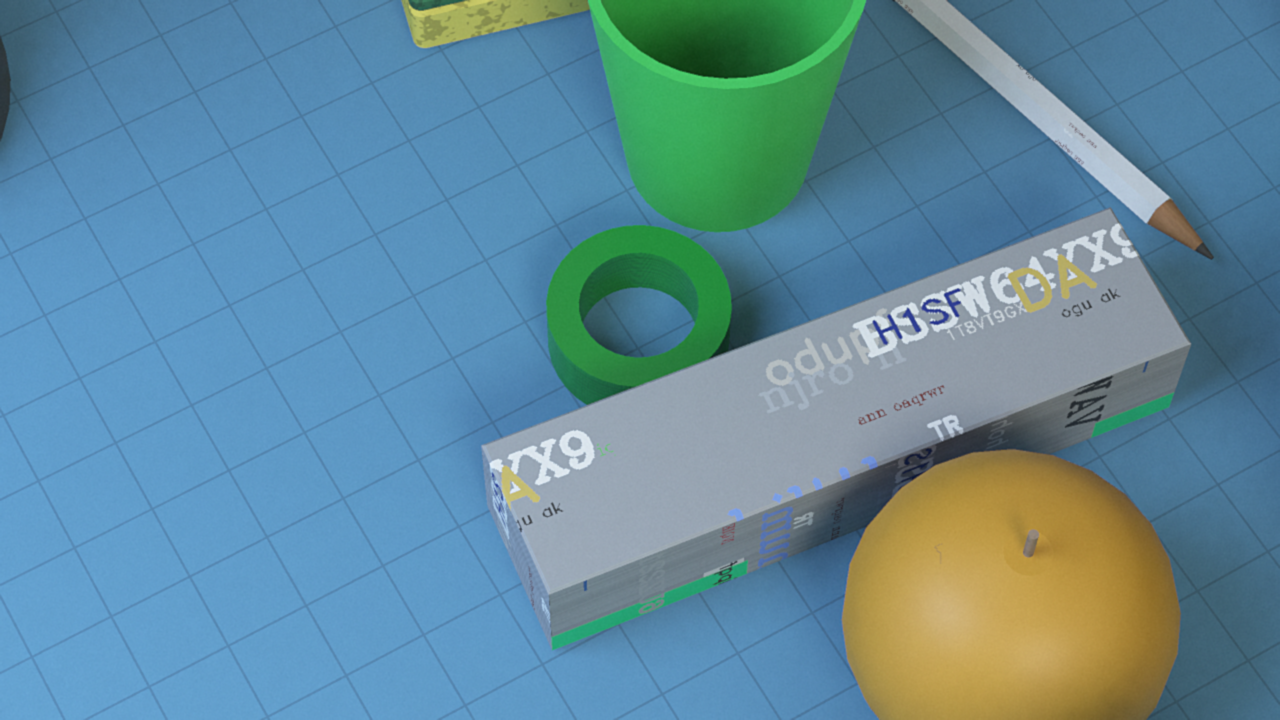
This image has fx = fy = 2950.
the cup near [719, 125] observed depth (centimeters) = 75.3
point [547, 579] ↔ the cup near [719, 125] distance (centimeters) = 12.5
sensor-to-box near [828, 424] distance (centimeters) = 74.7
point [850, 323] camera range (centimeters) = 76.1
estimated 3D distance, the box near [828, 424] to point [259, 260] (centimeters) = 17.2
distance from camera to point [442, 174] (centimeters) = 82.5
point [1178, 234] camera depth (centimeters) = 80.8
